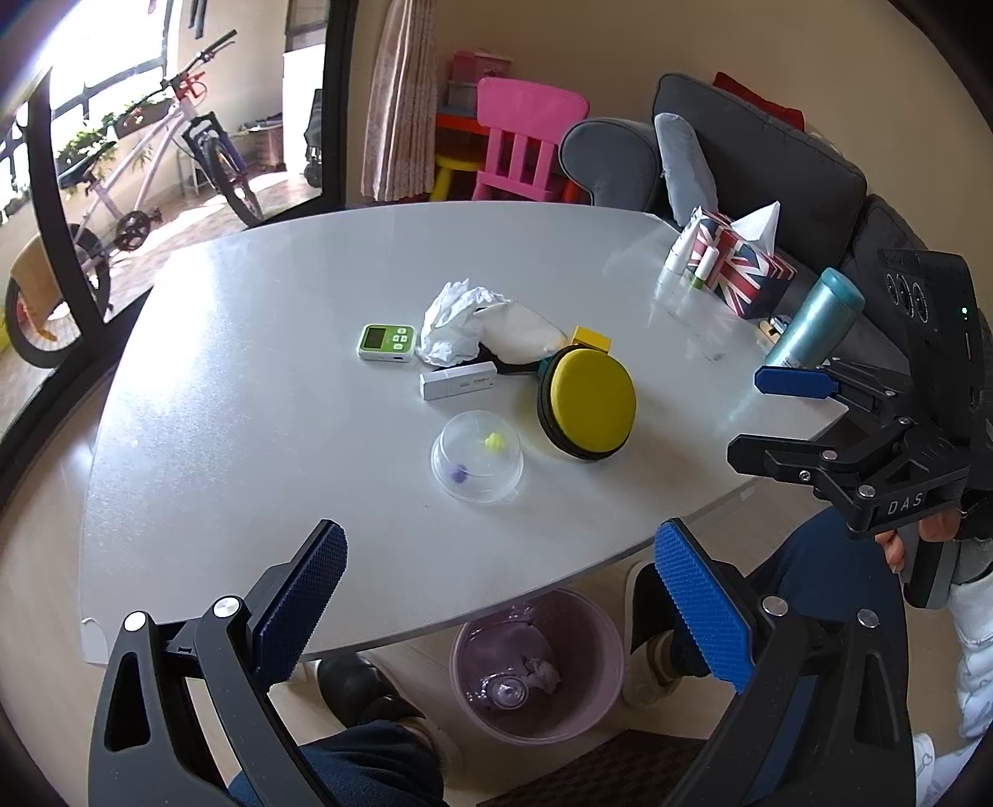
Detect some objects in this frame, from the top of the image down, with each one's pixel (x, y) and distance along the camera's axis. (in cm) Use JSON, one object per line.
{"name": "pink plastic chair", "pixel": [527, 110], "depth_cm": 89.3}
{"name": "white crumpled tissue", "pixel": [758, 228], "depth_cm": 41.2}
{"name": "white tube", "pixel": [681, 252], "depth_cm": 47.5}
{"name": "white tube", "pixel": [707, 262], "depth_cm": 45.4}
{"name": "union jack tissue box", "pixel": [751, 280], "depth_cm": 42.5}
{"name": "white crumpled tissue", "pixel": [460, 318], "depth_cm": 27.3}
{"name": "green digital device", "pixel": [377, 342], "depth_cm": 29.6}
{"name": "white rectangular box", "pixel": [437, 384], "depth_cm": 26.9}
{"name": "yellow round case", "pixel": [587, 398], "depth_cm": 25.0}
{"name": "clear plastic container", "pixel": [477, 456], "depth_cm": 25.5}
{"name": "pink trash bin", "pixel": [586, 645], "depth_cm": 47.1}

